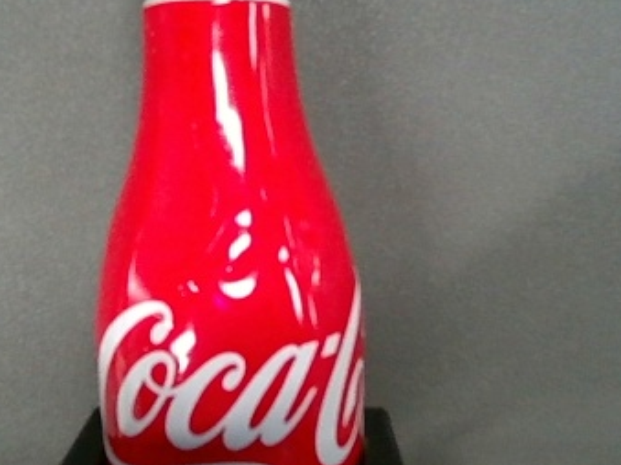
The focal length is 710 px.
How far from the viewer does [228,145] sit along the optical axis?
11.7 cm

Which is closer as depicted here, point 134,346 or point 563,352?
point 134,346

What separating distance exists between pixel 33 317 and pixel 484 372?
10.8 cm

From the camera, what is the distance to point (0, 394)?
0.166m

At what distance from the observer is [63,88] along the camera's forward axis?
15.5cm

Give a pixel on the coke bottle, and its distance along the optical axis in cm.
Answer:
[228,291], 11.4 cm

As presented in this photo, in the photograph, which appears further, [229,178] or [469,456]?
[469,456]

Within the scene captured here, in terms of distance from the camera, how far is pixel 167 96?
0.119 meters

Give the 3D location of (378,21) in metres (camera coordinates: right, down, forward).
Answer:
(0.015, -0.048, 0.158)

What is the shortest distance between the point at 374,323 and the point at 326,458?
5.0 cm

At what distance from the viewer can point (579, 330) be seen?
173mm

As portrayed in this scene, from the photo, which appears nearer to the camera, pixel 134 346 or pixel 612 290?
pixel 134 346

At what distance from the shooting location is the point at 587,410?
176 millimetres

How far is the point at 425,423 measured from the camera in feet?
0.571

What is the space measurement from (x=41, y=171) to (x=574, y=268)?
0.126 m

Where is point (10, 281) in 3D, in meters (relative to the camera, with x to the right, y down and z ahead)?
(-0.070, 0.011, 0.161)

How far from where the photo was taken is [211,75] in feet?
0.385

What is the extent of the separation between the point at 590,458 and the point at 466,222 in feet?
0.221
